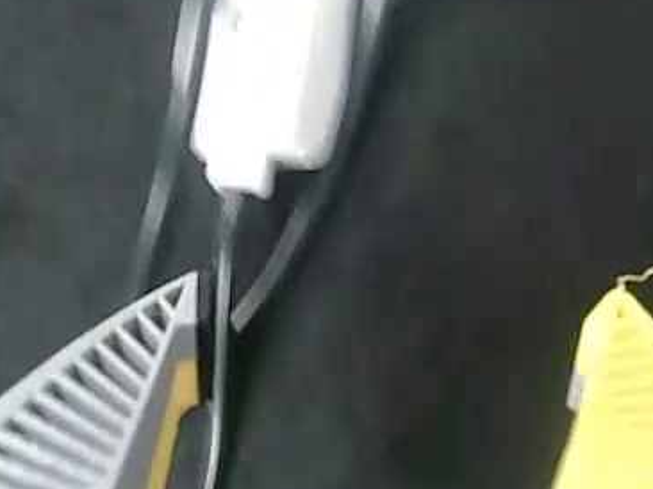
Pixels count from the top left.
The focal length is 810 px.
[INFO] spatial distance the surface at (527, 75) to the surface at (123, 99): 8.9 cm.
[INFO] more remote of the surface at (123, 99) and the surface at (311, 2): The surface at (123, 99).
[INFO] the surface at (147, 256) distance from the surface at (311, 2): 6.4 cm.
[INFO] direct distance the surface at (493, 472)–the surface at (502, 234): 4.2 cm.
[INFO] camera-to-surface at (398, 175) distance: 16.2 cm.
